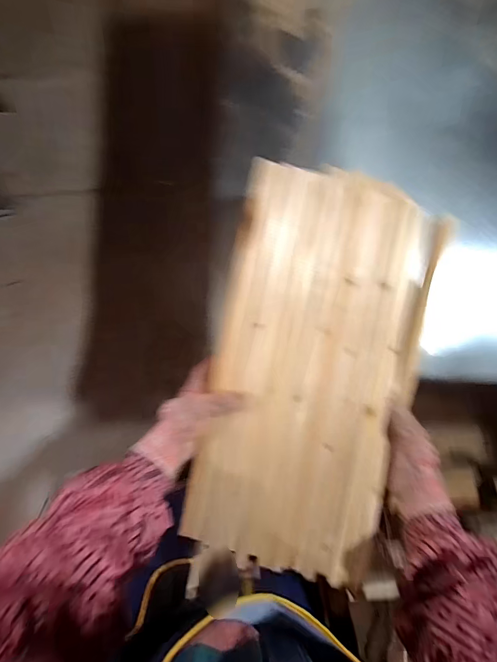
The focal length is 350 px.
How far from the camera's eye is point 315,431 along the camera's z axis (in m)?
0.446

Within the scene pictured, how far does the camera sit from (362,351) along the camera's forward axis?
448 millimetres

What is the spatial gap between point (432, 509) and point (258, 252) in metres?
0.369

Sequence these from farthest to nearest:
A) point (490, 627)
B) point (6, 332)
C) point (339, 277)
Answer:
1. point (6, 332)
2. point (339, 277)
3. point (490, 627)

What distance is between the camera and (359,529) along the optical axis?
440 millimetres

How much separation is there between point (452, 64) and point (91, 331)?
44.39 inches

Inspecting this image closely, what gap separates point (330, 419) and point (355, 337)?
110 millimetres

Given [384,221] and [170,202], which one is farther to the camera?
[170,202]

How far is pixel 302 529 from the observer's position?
44.3 cm

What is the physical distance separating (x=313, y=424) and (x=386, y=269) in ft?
0.719

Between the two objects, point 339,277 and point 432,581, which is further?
point 339,277

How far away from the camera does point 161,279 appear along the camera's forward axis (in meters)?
1.204

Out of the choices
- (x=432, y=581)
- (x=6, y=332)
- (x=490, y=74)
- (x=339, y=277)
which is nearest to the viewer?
(x=432, y=581)

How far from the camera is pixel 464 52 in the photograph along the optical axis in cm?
60.5

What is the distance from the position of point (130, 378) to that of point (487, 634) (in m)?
1.053

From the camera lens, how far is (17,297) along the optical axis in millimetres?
1368

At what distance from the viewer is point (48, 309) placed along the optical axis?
144.0 cm

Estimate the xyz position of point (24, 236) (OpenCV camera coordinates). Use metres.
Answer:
(-0.845, -0.356, 1.321)

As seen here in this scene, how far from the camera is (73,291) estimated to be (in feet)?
4.788

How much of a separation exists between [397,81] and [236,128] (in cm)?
35.8

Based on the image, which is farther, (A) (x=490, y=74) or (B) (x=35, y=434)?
(B) (x=35, y=434)

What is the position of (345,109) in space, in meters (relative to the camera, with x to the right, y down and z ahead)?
(0.200, -0.460, 0.725)

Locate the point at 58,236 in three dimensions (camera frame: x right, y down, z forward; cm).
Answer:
(-74.4, -37.1, 137.3)
